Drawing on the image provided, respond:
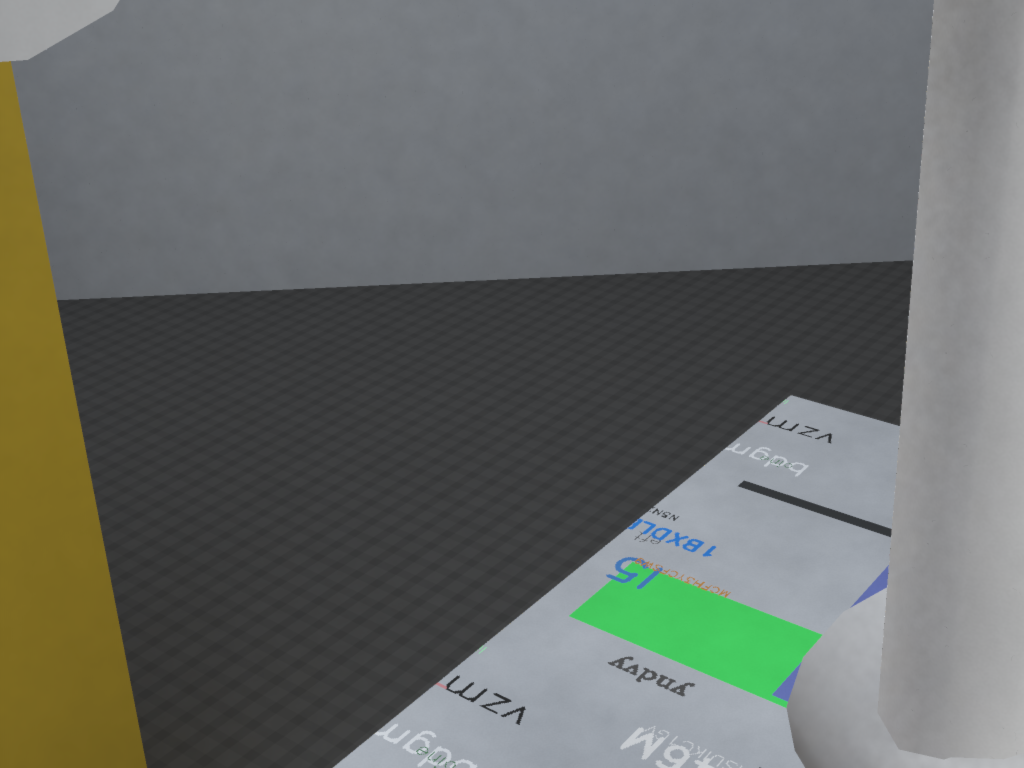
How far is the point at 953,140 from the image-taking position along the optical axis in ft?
0.96

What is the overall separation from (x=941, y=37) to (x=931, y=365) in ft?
0.24

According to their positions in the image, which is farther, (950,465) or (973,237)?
(950,465)

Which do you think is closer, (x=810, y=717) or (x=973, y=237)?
(x=973, y=237)

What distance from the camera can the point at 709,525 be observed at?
0.81m

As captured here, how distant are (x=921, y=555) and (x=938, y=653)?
26 mm

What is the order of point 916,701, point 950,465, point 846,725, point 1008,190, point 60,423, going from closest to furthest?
point 1008,190 < point 950,465 < point 916,701 < point 846,725 < point 60,423

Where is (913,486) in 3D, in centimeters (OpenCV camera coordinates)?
(9.7, 2.5, 33.8)

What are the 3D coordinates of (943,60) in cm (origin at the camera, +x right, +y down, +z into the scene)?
(9.0, -6.8, 29.4)

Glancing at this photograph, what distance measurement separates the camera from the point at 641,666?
701 millimetres

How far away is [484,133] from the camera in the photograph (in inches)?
118.81

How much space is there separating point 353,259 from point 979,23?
2.90 m

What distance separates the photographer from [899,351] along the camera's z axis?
109.45 inches

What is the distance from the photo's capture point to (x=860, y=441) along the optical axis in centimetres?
89.7

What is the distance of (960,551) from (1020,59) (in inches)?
4.59

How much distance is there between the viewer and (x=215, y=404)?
2665 millimetres

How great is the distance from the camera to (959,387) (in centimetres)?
31.4

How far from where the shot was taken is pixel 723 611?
29.13 inches

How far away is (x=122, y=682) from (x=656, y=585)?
82.6 cm

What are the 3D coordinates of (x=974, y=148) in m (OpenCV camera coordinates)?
(0.096, -0.049, 0.290)

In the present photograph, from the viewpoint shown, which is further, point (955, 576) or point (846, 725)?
point (846, 725)

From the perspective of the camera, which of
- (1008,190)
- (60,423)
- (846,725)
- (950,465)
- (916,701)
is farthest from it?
(60,423)

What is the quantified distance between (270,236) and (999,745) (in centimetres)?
286.1
